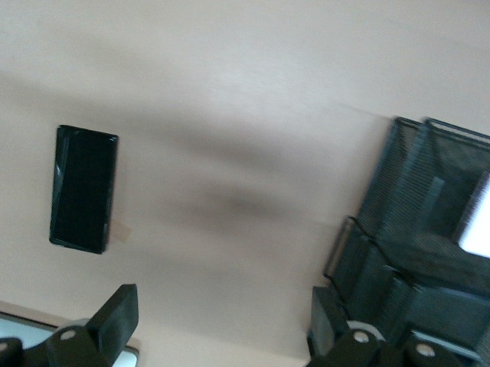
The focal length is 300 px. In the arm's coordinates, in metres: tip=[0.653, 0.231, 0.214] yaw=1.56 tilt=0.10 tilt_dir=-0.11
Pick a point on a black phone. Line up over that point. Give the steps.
Black phone: pixel (83, 189)
Where the gripper would land: (238, 194)
Gap right in the image ≈ -0.191 m
Gap up in the image ≈ 0.012 m
Image right, in the arm's axes = (cos(yaw), sin(yaw)) = (cos(1.56), sin(1.56)) = (0.011, 1.000)
Image up, in the arm's axes = (-sin(yaw), cos(yaw)) = (-1.000, 0.011)
Move = gap right × image right + gap up × image up = -0.191 × (0.011, 1.000) + 0.012 × (-1.000, 0.011) = (-0.014, -0.191) m
Target = tip + move = (0.653, 0.231) + (-0.014, -0.191) = (0.639, 0.040) m
Distance to move = √((-0.014)² + (-0.191)²) = 0.192 m
Lined up before moving (within 0.02 m)? 0.192 ≥ 0.02, so no
